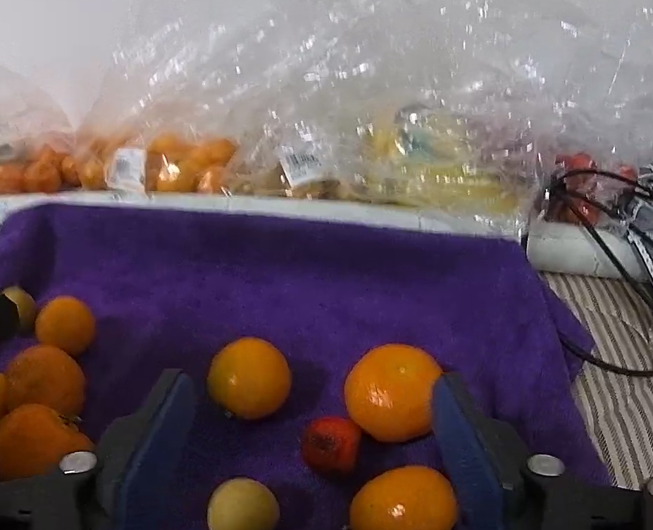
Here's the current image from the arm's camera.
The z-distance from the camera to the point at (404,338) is 21.5 cm.
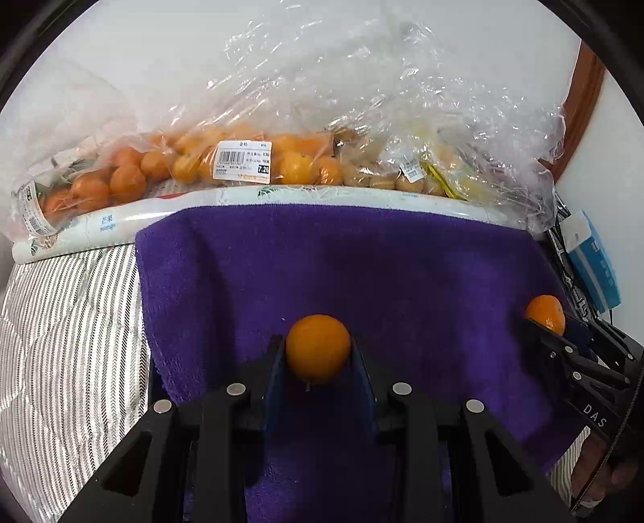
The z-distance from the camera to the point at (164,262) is 11.2 cm.
